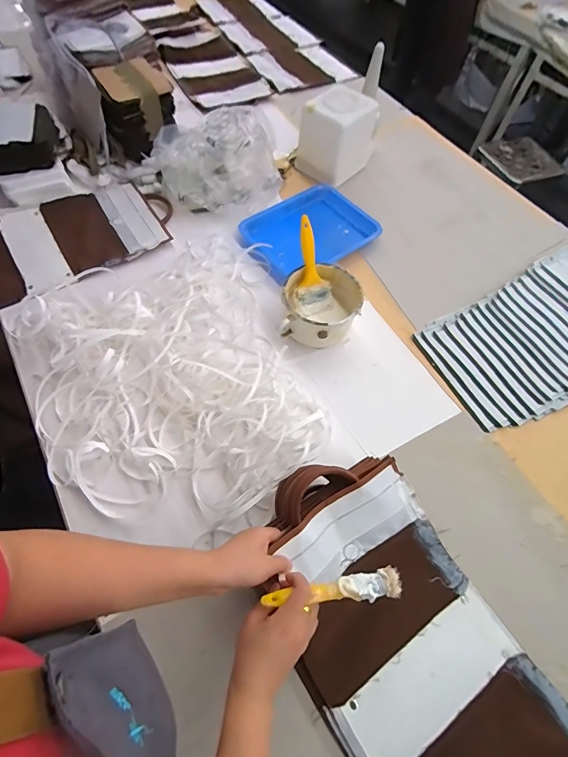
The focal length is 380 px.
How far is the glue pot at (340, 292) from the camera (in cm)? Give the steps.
Edges: (322, 264), (322, 348)
Actual size parallel to the image plane ~ 16.4 cm
Apparent size = 348 - 264 = 84 px
Distance from the camera = focal length * actual size / apparent size = 380 * 16.4 / 84 = 74.2 cm
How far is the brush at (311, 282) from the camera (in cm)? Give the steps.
Edges: (302, 215), (327, 309)
Actual size parallel to the image plane ~ 18.5 cm
Apparent size = sqrt((327 - 302)**2 + (309 - 215)**2) = 97 px
Distance from the camera = focal length * actual size / apparent size = 380 * 18.5 / 97 = 72.5 cm
